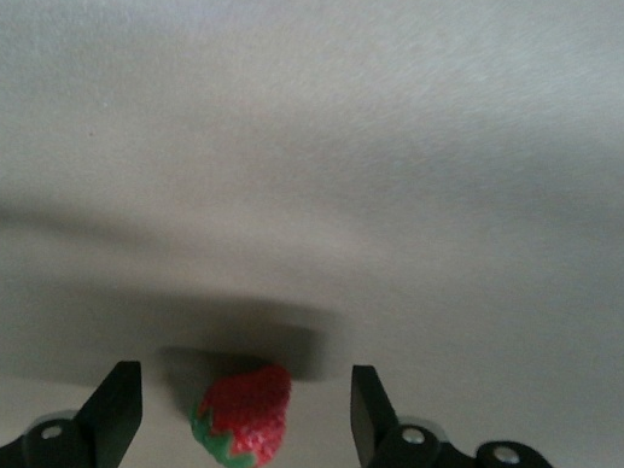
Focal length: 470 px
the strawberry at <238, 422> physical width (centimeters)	3.5
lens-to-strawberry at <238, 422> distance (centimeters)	14.6
